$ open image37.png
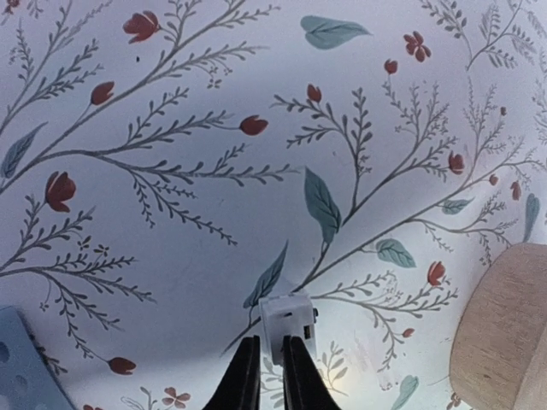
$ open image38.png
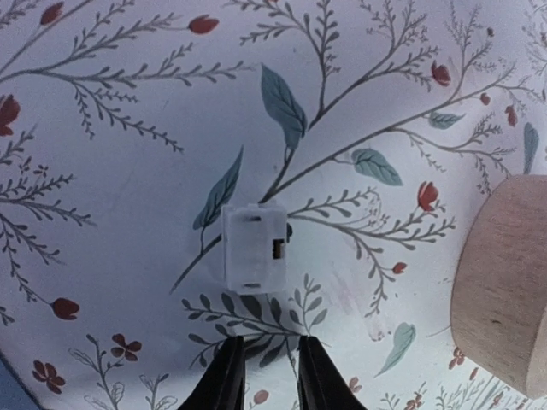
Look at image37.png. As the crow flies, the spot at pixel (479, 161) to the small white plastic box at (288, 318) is 12.2cm.
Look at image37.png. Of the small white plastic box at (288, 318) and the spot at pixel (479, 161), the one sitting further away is the spot at pixel (479, 161).
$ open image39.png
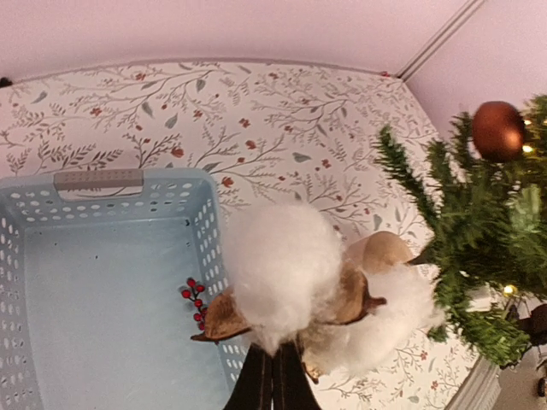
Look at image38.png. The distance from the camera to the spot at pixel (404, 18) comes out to 9.7cm.
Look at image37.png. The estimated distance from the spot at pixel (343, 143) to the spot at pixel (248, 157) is 3.8cm.
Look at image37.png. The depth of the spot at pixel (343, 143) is 11.1cm.
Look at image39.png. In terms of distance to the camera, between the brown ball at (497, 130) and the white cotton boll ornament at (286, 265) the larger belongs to the brown ball.
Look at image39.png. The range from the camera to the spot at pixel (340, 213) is 42.2cm.
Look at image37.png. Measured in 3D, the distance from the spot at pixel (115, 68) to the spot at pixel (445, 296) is 17.9cm.
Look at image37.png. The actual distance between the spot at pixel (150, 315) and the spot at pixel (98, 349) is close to 3.1cm.
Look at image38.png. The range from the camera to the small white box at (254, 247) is 9.3cm.
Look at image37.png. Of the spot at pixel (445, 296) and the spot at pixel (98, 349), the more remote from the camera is the spot at pixel (445, 296).
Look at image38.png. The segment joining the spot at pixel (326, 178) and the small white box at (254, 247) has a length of 3.3cm.
